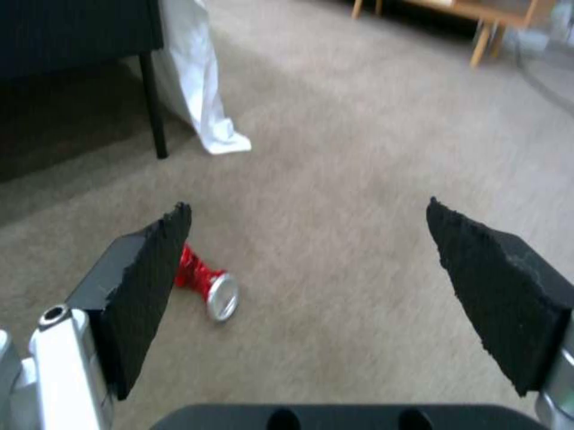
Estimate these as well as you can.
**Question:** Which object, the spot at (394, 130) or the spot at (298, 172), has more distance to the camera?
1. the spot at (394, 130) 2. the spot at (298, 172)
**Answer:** 1. the spot at (394, 130)

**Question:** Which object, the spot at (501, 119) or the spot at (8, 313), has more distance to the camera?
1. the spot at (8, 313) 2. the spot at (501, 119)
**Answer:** 2. the spot at (501, 119)

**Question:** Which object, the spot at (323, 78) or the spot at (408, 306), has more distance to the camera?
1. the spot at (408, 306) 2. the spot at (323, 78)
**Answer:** 2. the spot at (323, 78)

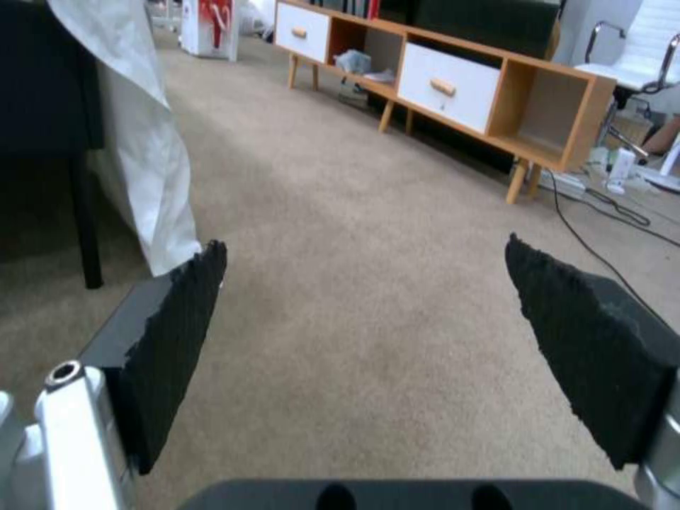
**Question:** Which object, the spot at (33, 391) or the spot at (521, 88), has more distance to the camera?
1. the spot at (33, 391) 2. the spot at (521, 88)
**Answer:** 2. the spot at (521, 88)

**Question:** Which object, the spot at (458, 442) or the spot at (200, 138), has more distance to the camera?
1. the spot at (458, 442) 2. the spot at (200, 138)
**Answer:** 2. the spot at (200, 138)

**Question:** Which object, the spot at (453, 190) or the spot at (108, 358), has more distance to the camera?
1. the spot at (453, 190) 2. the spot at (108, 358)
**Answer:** 1. the spot at (453, 190)

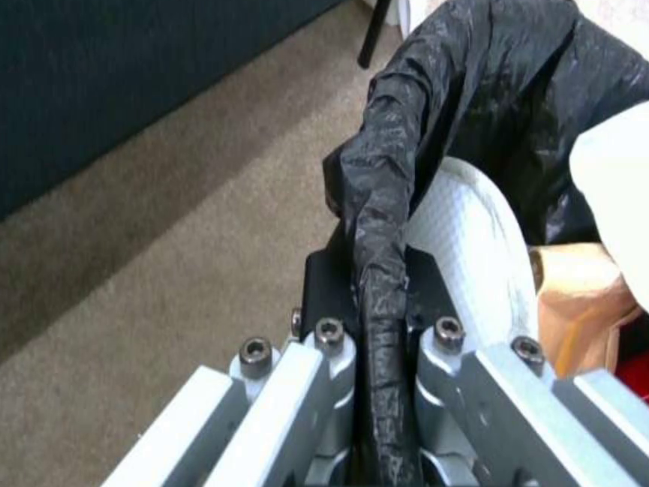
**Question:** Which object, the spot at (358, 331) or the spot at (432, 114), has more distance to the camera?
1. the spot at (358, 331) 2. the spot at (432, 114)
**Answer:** 2. the spot at (432, 114)

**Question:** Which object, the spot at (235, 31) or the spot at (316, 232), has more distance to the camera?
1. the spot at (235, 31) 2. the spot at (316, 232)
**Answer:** 2. the spot at (316, 232)

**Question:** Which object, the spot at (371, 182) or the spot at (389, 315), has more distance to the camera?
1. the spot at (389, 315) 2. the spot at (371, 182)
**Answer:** 2. the spot at (371, 182)

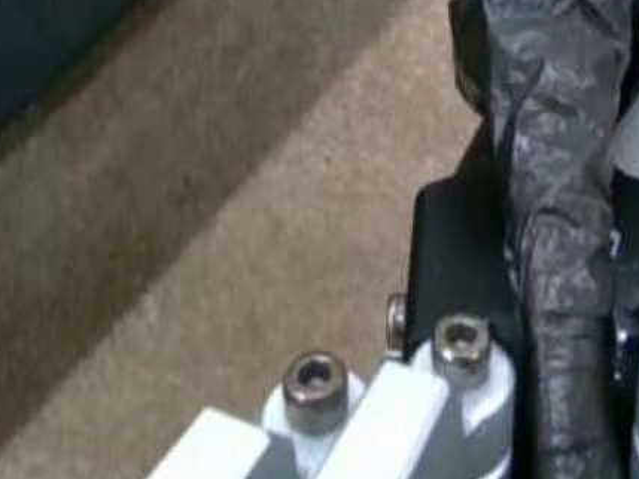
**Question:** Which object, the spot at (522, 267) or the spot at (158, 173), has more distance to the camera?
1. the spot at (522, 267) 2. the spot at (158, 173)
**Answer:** 2. the spot at (158, 173)

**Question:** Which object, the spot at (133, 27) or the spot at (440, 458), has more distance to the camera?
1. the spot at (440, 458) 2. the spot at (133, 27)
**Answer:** 2. the spot at (133, 27)

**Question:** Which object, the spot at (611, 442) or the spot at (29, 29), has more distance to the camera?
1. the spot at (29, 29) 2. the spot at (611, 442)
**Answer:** 1. the spot at (29, 29)

